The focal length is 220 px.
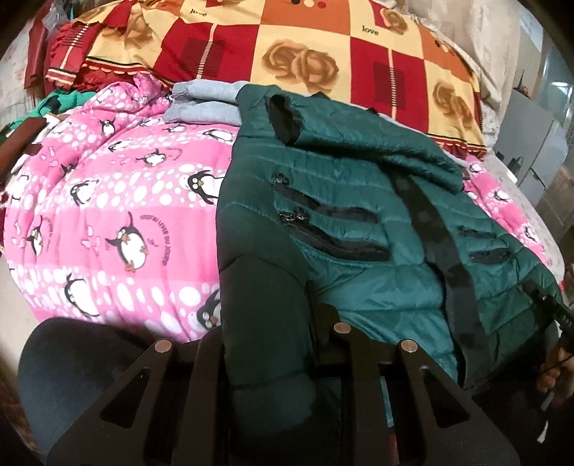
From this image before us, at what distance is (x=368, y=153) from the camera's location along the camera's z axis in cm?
26.1

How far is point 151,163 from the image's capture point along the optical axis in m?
0.242

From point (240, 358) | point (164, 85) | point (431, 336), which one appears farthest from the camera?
point (164, 85)

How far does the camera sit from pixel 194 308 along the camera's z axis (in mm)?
168

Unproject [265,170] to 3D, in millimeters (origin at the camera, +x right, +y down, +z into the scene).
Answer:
(-18, -61, 204)

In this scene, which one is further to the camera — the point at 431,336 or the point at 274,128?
the point at 274,128

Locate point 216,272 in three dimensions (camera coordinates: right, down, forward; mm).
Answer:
(-58, 32, 180)

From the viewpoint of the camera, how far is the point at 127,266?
16.3cm

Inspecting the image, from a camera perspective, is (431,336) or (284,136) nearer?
(431,336)

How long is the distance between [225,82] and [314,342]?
59.7 centimetres

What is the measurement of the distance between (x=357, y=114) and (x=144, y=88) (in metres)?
0.470

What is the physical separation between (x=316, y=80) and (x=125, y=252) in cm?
57.7

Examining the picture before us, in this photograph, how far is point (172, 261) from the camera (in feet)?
0.573

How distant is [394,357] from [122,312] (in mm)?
213

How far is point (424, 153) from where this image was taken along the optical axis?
273 mm

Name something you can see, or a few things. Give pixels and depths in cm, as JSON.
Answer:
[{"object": "jacket", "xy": [359, 215], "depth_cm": 19.3}, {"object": "checked quilt", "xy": [305, 47], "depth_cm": 44.4}, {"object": "pink blanket", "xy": [108, 215], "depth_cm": 18.3}]

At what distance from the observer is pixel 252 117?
0.273 m

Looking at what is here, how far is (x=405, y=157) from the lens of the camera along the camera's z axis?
0.895 ft
